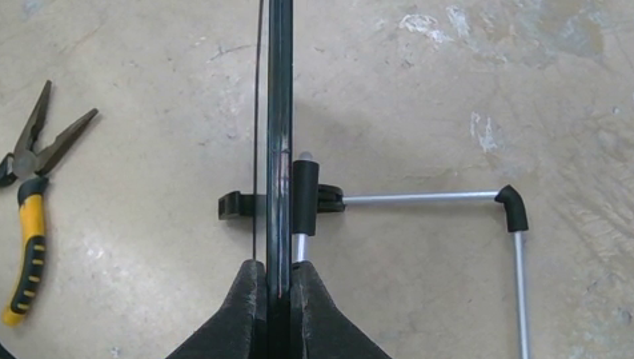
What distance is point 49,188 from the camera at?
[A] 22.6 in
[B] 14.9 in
B
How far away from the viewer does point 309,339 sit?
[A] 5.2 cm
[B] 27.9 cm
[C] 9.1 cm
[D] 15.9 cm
C
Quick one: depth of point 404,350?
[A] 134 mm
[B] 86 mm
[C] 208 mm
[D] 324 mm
D
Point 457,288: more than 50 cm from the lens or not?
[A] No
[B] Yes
A
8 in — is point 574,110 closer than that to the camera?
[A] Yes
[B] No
B
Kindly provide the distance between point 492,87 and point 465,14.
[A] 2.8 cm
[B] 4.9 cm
B
